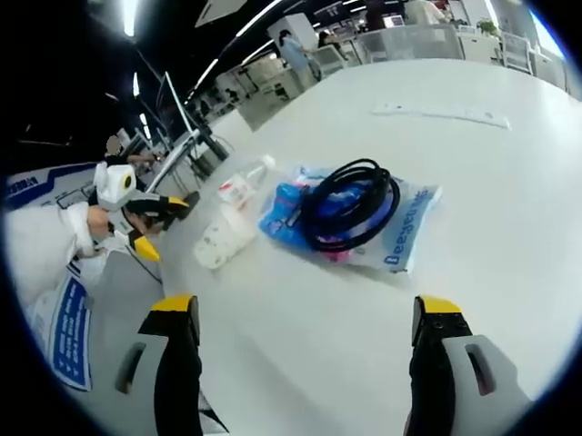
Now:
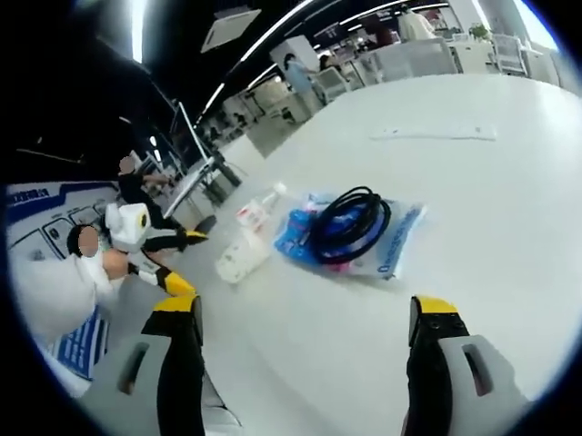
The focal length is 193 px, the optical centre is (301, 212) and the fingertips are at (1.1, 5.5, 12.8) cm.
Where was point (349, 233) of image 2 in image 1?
[350, 215]
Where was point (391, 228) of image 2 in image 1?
[400, 211]
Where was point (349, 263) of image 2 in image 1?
[349, 251]
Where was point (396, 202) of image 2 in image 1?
[404, 180]
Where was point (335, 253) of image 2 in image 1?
[332, 238]
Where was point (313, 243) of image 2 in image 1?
[304, 224]
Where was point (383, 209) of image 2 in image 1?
[391, 188]
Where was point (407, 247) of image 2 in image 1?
[421, 235]
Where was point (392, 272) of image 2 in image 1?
[403, 265]
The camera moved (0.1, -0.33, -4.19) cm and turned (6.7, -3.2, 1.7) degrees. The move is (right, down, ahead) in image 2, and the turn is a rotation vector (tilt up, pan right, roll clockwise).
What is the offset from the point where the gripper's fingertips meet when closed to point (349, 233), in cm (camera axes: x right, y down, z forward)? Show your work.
Same point in image 1: (350, 215)
Lens distortion: small
With the camera's turn undone = (350, 215) rotated by (-6.7, 3.2, -1.7) degrees = (363, 236)
Parallax in x = 363 - 349 = 14 px
Pixels from centre = 363 - 301 = 62 px
Depth = (focal length × move right - pixels from centre × move ahead) / parallax = (193 × 0.1 - 62 × (-4.19)) / 14 = (19.3 - (-259.78)) / 14 = 279.08 / 14 = 19.9 cm
Right of the camera ≈ 5.1 cm
Down from the camera ≈ 2.3 cm
From the fingertips = (right, down, depth) - fingertips = (5.1, 2.3, 19.9) - (1.1, 5.5, 12.8) = (4.0, -3.2, 7.1) cm
Would the fingertips close on that exact spot? no
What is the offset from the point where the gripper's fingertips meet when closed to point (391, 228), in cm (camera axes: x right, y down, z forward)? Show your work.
Same point in image 1: (400, 211)
Lens distortion: small
With the camera's turn undone = (400, 211) rotated by (-6.7, 3.2, -1.7) degrees = (415, 231)
Parallax in x = 415 - 391 = 24 px
Pixels from centre = 415 - 301 = 114 px
Depth = (focal length × move right - pixels from centre × move ahead) / parallax = (193 × 0.1 - 114 × (-4.19)) / 24 = (19.3 - (-477.66)) / 24 = 496.96 / 24 = 20.7 cm
Right of the camera ≈ 10.4 cm
Down from the camera ≈ 1.9 cm
From the fingertips = (right, down, depth) - fingertips = (10.4, 1.9, 20.7) - (1.1, 5.5, 12.8) = (9.3, -3.6, 7.9) cm
Would the fingertips close on that exact spot? no
